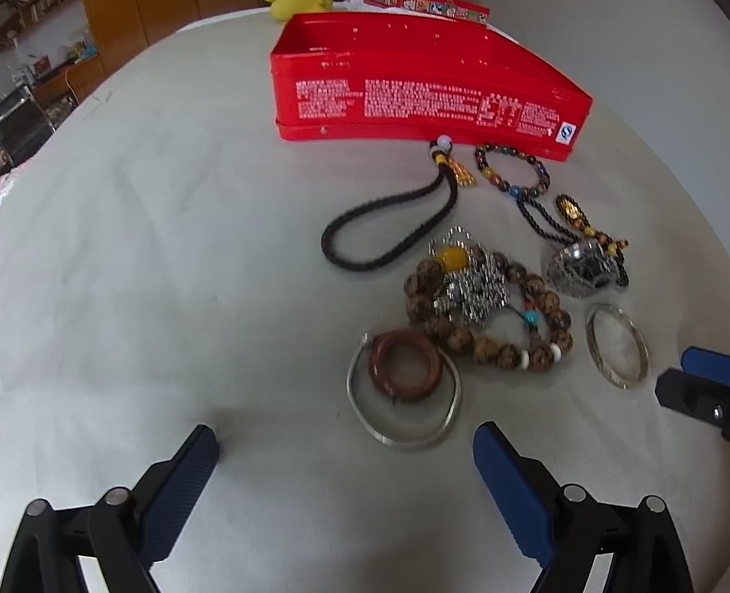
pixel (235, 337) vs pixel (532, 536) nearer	pixel (532, 536)
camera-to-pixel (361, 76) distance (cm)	18
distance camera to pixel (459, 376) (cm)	13
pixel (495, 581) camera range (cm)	8
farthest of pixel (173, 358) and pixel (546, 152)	pixel (546, 152)
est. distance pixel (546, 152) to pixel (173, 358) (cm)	30
